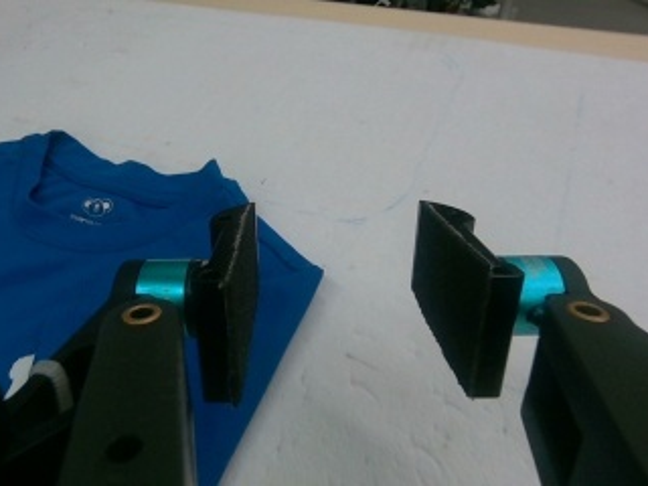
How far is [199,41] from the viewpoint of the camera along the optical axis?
359 millimetres

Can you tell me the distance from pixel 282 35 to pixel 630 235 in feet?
0.920

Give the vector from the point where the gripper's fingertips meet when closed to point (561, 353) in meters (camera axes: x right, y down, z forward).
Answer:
(0.034, 0.010, -0.047)

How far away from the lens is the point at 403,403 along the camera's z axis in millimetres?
162

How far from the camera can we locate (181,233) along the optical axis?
211 millimetres

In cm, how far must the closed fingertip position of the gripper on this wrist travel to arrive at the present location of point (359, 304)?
8.1

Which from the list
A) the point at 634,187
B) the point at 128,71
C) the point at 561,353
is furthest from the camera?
the point at 128,71

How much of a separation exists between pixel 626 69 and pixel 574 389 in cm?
30.4

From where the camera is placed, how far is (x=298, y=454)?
0.500ft

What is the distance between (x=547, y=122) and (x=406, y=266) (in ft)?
0.443

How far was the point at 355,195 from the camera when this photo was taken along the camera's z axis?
0.760ft

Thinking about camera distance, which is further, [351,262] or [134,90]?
[134,90]

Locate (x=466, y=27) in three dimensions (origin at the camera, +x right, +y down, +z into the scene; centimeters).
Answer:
(10.8, -16.4, 34.2)

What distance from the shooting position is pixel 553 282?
81 mm

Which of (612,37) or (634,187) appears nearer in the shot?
(634,187)

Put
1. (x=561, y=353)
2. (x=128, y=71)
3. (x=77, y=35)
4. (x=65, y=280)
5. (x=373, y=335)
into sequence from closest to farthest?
(x=561, y=353), (x=373, y=335), (x=65, y=280), (x=128, y=71), (x=77, y=35)

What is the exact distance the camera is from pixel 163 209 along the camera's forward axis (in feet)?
0.750

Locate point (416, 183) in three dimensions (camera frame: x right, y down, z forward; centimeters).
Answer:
(4.8, -3.1, 23.5)

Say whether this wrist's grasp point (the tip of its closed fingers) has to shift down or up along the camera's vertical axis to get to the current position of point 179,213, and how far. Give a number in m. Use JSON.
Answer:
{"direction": "up", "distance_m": 0.021}

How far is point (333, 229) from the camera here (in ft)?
0.714

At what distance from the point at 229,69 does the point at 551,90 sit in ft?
0.717

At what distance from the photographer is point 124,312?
2.79 inches

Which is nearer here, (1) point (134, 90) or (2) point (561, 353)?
(2) point (561, 353)

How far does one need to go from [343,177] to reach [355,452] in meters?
0.140

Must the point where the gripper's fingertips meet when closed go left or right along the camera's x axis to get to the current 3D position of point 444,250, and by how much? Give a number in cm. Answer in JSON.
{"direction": "right", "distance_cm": 2.4}

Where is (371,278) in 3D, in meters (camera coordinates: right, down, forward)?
(0.021, 0.016, 0.198)

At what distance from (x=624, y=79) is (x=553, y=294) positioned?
0.275 m
